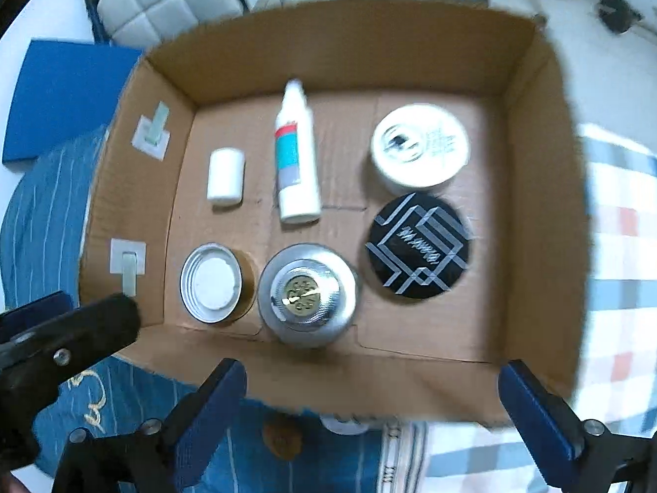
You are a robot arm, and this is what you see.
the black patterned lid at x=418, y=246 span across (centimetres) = 7
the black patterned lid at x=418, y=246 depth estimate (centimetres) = 19
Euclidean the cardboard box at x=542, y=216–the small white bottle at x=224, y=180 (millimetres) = 228
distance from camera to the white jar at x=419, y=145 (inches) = 7
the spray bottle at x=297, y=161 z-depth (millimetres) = 204
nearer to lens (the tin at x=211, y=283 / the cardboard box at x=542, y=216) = cardboard box
